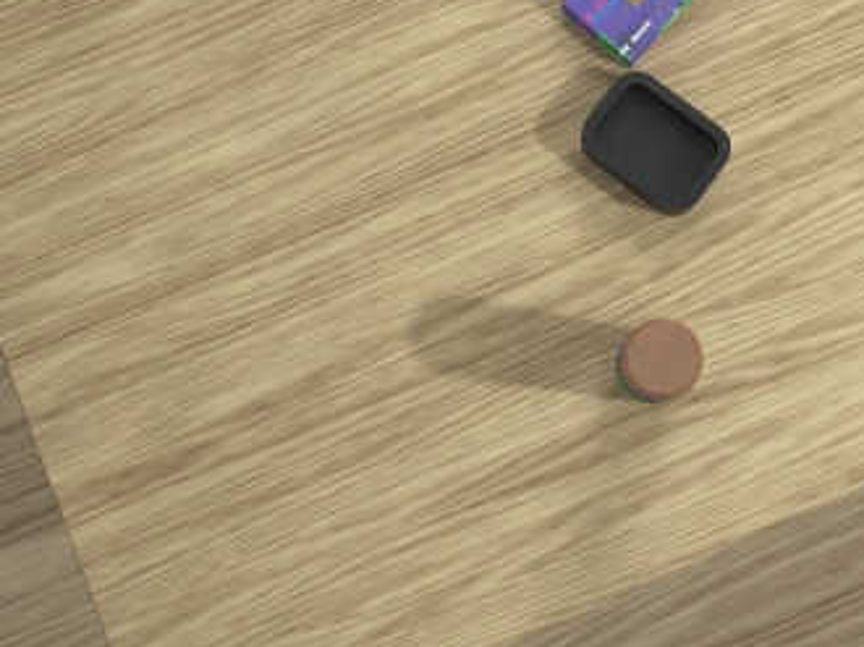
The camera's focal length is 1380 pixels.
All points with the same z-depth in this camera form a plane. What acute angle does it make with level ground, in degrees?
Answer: 7°.
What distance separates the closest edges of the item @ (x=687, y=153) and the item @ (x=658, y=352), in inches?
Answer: 3.5 in.
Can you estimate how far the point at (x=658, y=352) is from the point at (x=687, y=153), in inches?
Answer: 8.0 in.
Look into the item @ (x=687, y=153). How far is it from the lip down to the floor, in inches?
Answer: 0.9 in.
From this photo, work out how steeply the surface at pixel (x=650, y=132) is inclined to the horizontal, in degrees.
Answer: 0°.
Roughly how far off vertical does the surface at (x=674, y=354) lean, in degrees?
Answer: 90°.
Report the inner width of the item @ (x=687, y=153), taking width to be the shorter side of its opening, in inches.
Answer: 2.2 in.
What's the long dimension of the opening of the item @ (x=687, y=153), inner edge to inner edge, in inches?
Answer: 3.3 in.
